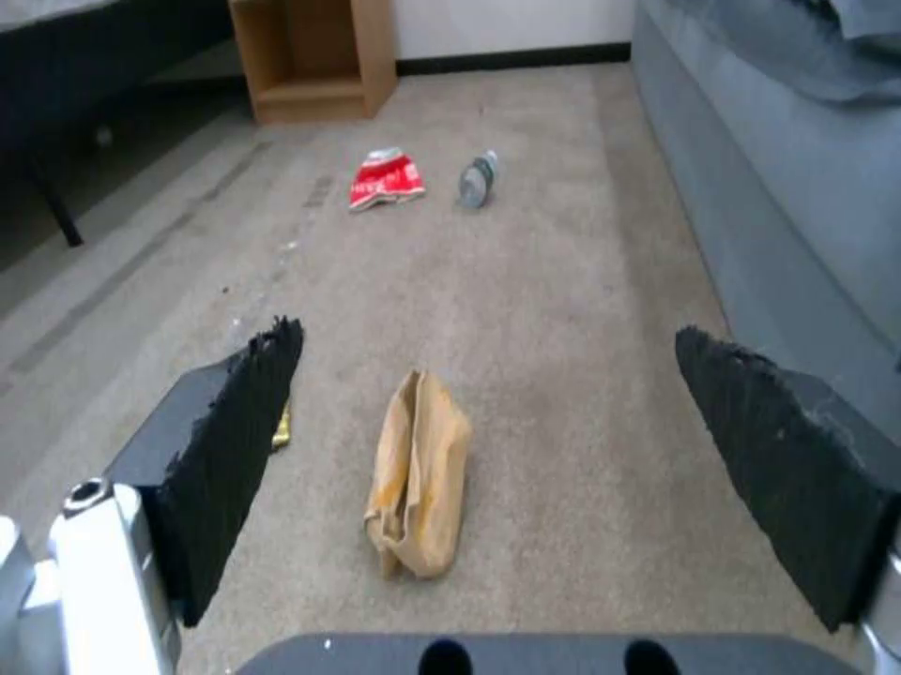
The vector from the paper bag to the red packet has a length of 0.679 m.
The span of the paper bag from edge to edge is 0.094 m.
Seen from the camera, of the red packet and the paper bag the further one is the red packet.
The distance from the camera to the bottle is 0.920 m.
